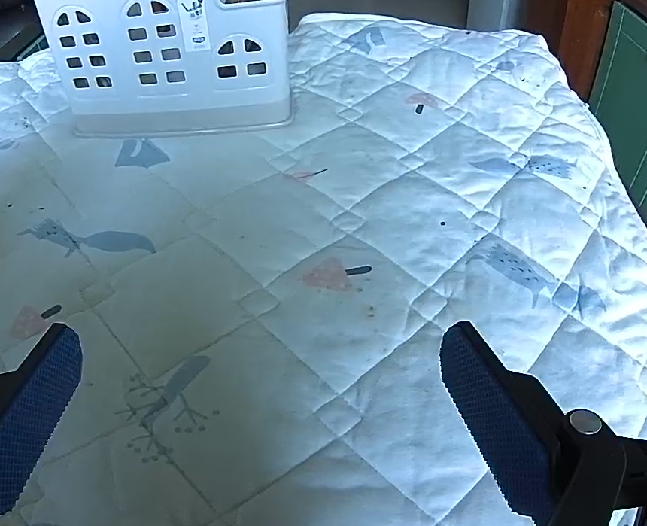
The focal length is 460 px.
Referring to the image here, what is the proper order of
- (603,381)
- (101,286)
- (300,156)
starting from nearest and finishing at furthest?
(603,381), (101,286), (300,156)

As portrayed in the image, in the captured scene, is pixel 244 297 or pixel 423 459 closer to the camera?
pixel 423 459

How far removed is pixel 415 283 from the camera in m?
0.260

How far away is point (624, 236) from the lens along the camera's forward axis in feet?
0.914

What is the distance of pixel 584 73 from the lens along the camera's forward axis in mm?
1109

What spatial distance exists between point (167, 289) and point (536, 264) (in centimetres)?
22.2

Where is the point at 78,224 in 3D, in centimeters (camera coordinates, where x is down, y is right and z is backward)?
(-2.3, -16.6, -28.4)

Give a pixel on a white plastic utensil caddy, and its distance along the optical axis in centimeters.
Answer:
[168, 57], 30.2 centimeters

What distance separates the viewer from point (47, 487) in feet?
0.565

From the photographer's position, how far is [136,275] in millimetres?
259

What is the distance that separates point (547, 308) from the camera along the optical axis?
0.808 feet

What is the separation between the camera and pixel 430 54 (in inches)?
16.71

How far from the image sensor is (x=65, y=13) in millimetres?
266

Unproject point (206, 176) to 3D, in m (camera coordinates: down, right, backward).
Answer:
(-0.061, -0.083, -0.319)

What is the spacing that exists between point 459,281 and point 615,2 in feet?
3.895

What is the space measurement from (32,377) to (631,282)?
0.313m

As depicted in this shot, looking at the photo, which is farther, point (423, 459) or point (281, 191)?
point (281, 191)

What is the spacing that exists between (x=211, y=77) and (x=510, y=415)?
0.315 metres
